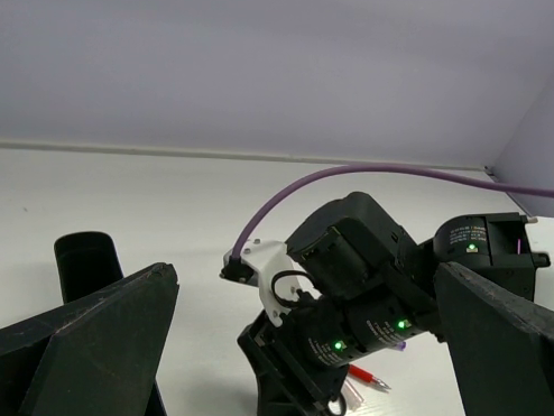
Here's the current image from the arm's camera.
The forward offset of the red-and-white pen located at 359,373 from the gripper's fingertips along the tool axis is 10 cm.
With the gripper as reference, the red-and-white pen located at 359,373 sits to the right.
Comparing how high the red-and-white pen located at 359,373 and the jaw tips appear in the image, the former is lower.
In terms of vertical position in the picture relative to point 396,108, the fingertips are further down.
